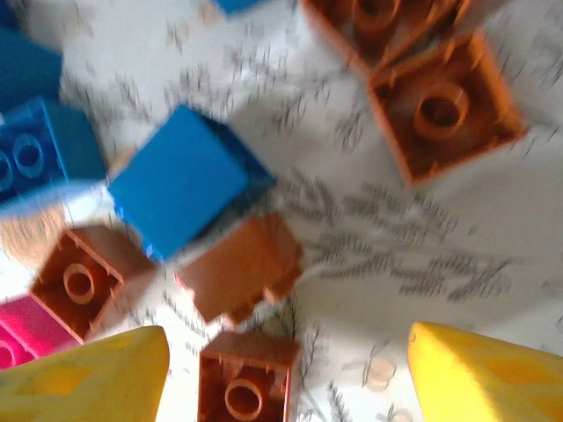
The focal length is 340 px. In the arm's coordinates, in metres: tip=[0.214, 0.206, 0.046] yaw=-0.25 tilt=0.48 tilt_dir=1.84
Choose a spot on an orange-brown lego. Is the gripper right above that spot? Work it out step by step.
Orange-brown lego: at (249, 380)
Where the gripper would land: (310, 304)
Error right in the picture ~ -0.018 m
Error up in the picture ~ -0.022 m
Picture right, in the arm's axes = (cos(yaw), sin(yaw)) = (cos(-0.25), sin(-0.25)) = (0.969, -0.247)
Picture up, in the arm's axes = (-sin(yaw), cos(yaw)) = (0.247, 0.969)
Move = error right * picture right + error up * picture up = -0.018 * (0.969, -0.247) + (-0.022) * (0.247, 0.969) = (-0.023, -0.017) m
Target = tip + move = (0.214, 0.206) + (-0.023, -0.017) = (0.191, 0.189) m
Length of the move = sqrt((-0.023)**2 + (-0.017)**2) = 0.029 m
Lined up (within 0.02 m)? 0.029 >= 0.02, so no
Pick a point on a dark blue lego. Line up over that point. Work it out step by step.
Dark blue lego: at (30, 68)
Where the gripper would land: (310, 304)
Error right in the picture ~ -0.108 m
Error up in the picture ~ 0.092 m
Picture right, in the arm's axes = (cos(yaw), sin(yaw)) = (cos(-0.25), sin(-0.25)) = (0.969, -0.247)
Picture up, in the arm's axes = (-sin(yaw), cos(yaw)) = (0.247, 0.969)
Move = error right * picture right + error up * picture up = -0.108 * (0.969, -0.247) + 0.092 * (0.247, 0.969) = (-0.082, 0.116) m
Target = tip + move = (0.214, 0.206) + (-0.082, 0.116) = (0.132, 0.322) m
Length of the move = sqrt((-0.082)**2 + 0.116**2) = 0.142 m
Already lined up (within 0.02 m)? 0.142 >= 0.02, so no
